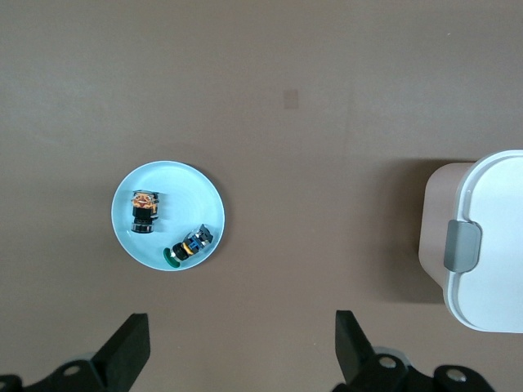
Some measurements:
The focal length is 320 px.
Operator: State the distance between the gripper fingertips and the light blue plate at <189, 203>. In millimeters, please.
Robot: 387
